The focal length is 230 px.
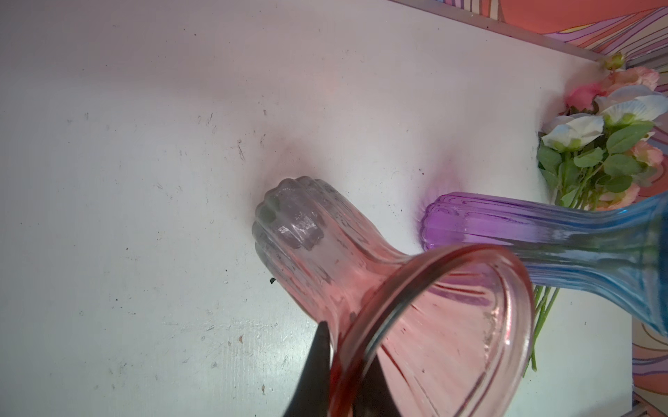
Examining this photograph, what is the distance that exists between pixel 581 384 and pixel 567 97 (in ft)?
1.72

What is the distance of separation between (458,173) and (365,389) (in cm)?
36.4

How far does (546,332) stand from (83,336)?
66.7 cm

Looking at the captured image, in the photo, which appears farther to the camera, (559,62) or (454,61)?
(559,62)

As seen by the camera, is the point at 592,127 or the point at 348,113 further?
the point at 592,127

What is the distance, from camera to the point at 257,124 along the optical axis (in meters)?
0.27

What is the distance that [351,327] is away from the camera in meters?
0.08

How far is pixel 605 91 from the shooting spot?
0.40m

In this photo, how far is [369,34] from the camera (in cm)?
31.8

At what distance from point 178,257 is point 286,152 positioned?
15.8 centimetres

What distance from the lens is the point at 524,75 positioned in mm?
411

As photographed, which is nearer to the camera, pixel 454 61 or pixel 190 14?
pixel 190 14

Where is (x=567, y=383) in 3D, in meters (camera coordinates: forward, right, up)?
(0.444, 0.440, -0.318)

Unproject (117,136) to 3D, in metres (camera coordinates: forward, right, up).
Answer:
(0.230, -0.217, 0.064)

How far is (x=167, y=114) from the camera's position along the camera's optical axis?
0.24 metres

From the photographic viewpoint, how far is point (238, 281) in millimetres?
264

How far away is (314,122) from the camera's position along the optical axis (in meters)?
0.29

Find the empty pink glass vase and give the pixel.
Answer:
(325, 253)
